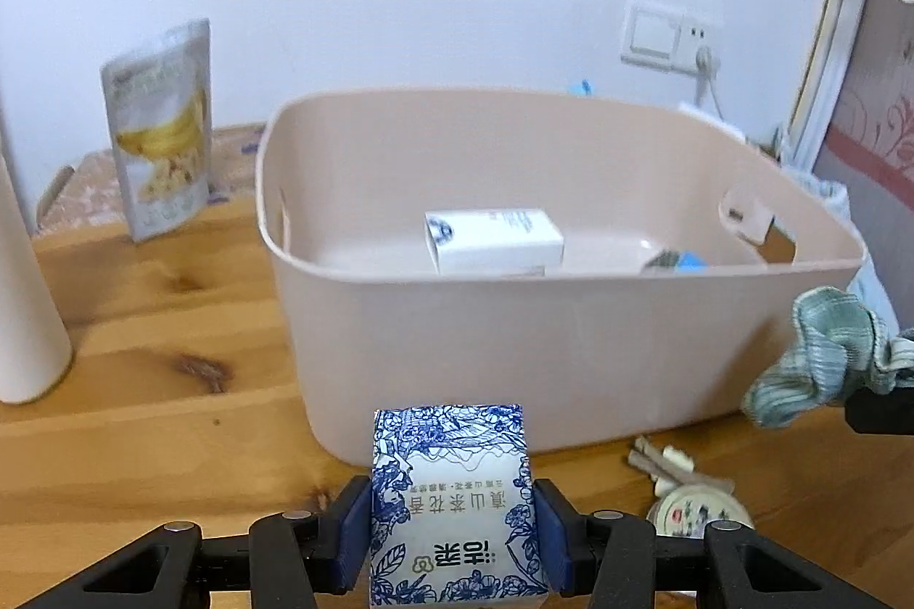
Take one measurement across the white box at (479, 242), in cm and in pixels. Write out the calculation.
Actual size ≈ 6.2 cm
Edge pixels: (427, 242), (563, 242)
Apparent size = 563 − 427 = 136 px
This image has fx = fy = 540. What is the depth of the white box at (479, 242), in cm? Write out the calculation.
Depth = focal length × actual size / apparent size = 540 × 6.2 / 136 = 24.6 cm
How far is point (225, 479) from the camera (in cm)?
23.2
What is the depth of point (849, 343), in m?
0.159
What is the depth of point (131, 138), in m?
0.314
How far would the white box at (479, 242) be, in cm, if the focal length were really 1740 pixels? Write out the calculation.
Depth = focal length × actual size / apparent size = 1740 × 6.2 / 136 = 79.3 cm
